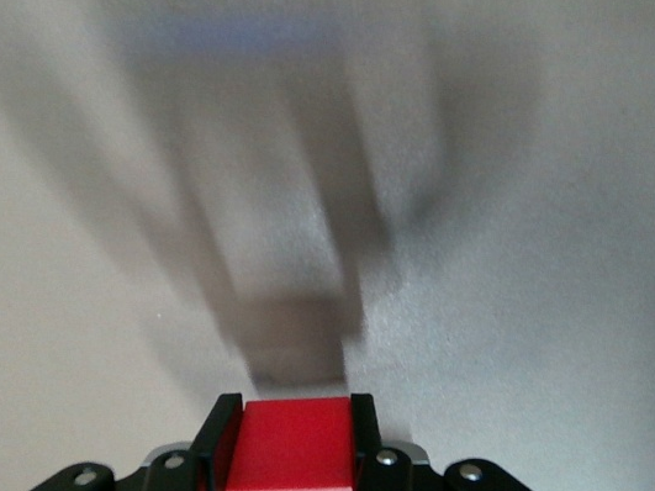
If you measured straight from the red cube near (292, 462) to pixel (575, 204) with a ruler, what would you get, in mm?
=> 111mm
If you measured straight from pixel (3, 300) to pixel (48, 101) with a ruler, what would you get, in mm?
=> 77mm
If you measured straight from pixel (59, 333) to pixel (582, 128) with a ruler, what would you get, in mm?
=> 183mm
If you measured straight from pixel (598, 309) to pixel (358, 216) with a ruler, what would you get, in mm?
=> 91mm
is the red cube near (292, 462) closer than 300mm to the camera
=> yes
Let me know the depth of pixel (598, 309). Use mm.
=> 162mm
